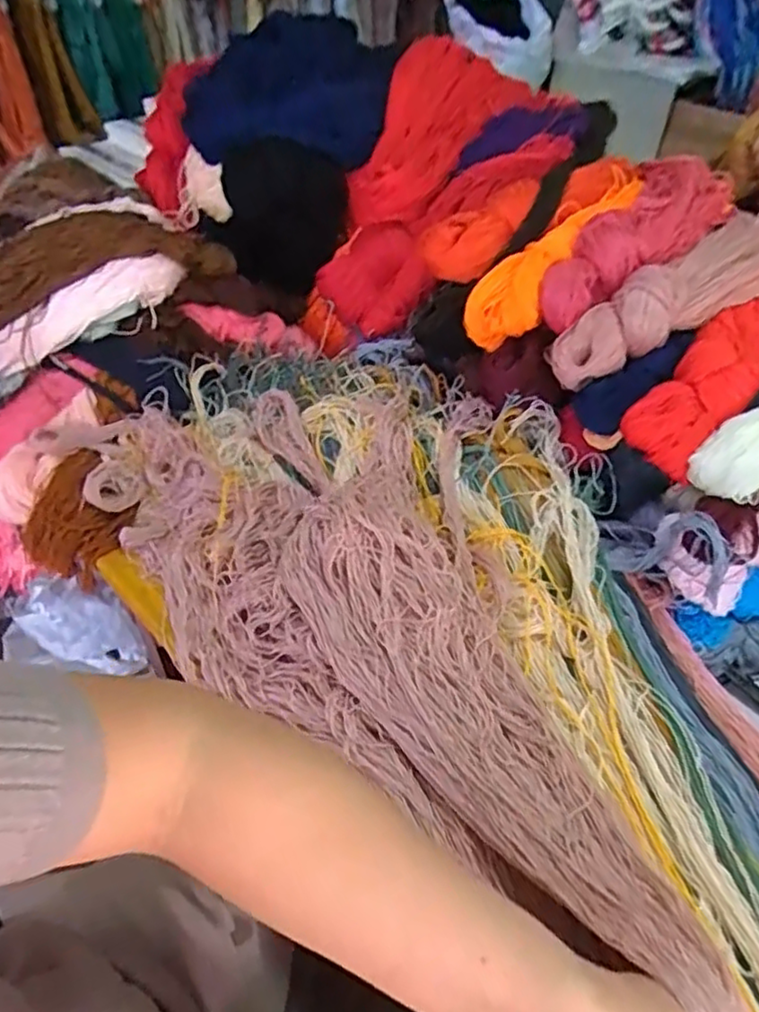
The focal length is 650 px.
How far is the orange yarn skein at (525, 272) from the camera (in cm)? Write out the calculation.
Opposite edges: (631, 164), (473, 342)
Physical size ~ 23.6 cm
Size in the image = sqrt((631 - 473)**2 + (342 - 164)**2) = 238 px
Distance = focal length * physical size / size in the image = 650 * 23.6 / 238 = 64.5 cm
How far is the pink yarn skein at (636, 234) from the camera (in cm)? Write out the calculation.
Opposite edges: (540, 316), (722, 175)
Physical size ~ 22.4 cm
Size in the image = sqrt((722 - 540)**2 + (316 - 175)**2) = 230 px
Distance = focal length * physical size / size in the image = 650 * 22.4 / 230 = 63.3 cm
